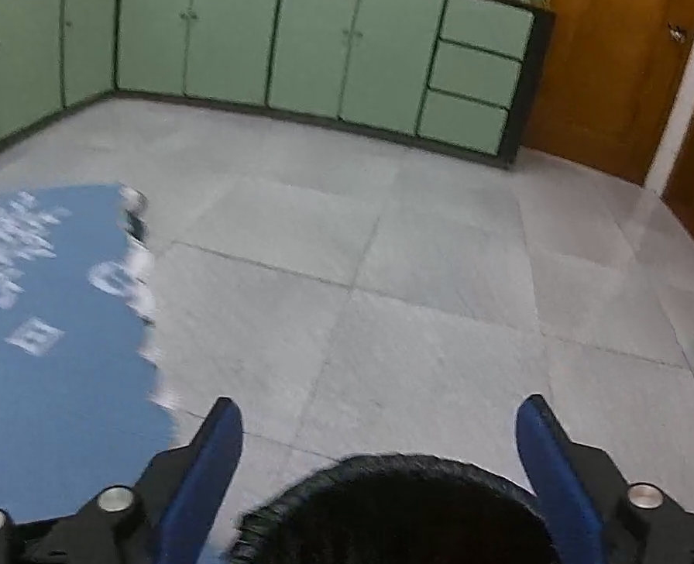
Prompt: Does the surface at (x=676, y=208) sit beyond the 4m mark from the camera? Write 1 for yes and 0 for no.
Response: 0

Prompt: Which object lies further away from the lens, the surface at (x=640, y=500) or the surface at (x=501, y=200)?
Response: the surface at (x=501, y=200)

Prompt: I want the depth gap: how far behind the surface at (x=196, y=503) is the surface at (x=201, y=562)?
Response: about 0.08m

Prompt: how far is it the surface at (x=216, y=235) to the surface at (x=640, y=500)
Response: about 1.28m

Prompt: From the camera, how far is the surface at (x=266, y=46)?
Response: about 1.95m

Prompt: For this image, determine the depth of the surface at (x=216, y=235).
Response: about 1.26m

